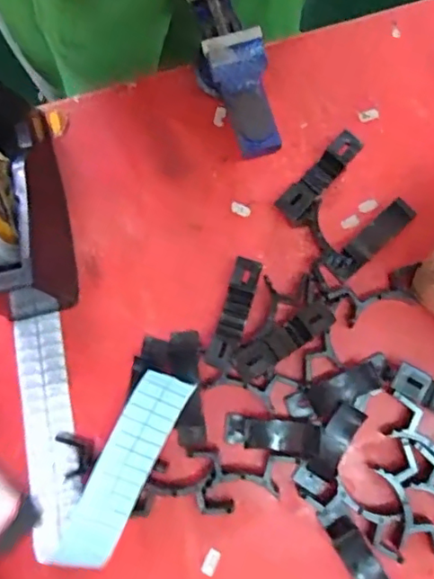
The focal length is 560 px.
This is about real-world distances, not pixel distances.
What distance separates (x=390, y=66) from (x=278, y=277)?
0.26 metres

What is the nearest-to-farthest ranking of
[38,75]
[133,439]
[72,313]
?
[133,439] → [72,313] → [38,75]

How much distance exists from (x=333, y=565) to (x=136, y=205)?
0.38 m

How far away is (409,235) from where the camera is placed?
21.32 inches

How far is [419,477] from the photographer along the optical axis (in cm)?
50.2

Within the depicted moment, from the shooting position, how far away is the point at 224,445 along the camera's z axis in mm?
531

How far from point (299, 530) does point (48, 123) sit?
18.14 inches

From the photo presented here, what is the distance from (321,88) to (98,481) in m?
0.43

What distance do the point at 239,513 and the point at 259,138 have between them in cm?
33.8

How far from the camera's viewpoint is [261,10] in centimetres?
63.7

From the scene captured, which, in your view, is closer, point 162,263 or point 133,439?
point 133,439

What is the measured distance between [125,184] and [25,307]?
0.15m

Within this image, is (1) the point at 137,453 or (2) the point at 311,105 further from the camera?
(2) the point at 311,105

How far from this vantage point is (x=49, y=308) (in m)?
0.55

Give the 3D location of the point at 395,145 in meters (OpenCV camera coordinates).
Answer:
(0.183, -0.148, 0.556)

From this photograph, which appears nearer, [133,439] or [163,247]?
[133,439]

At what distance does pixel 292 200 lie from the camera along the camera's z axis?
0.52 metres

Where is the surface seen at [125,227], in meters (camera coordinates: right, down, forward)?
(-0.091, -0.062, 0.564)

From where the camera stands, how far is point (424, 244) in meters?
0.54

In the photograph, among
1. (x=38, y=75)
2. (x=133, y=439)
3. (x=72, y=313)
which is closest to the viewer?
(x=133, y=439)

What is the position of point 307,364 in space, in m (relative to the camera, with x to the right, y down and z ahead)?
(0.084, 0.068, 0.521)

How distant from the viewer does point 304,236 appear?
54.8cm

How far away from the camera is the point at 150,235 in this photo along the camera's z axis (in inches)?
22.22
